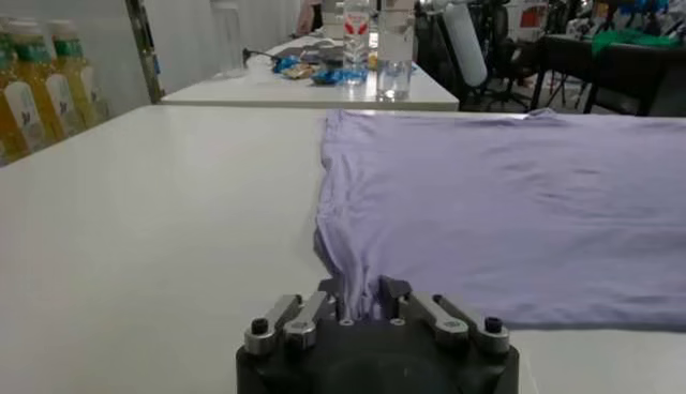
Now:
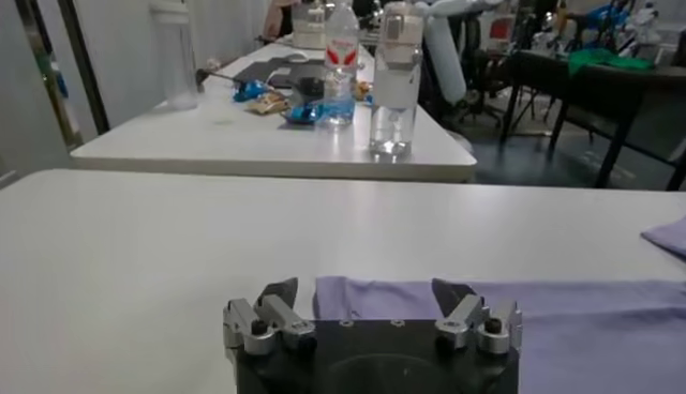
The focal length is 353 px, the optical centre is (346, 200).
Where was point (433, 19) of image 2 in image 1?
[452, 6]
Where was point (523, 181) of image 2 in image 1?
hidden
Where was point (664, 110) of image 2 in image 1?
out of view
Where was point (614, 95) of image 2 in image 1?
[636, 72]
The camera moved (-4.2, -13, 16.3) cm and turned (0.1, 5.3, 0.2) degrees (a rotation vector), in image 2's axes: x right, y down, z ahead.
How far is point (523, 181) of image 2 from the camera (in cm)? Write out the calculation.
Match in image 1: hidden, so can't triangulate
Estimated depth ≈ 233.3 cm
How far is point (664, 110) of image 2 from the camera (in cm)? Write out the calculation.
Match in image 1: out of view, so can't triangulate
Estimated depth ≈ 181.0 cm
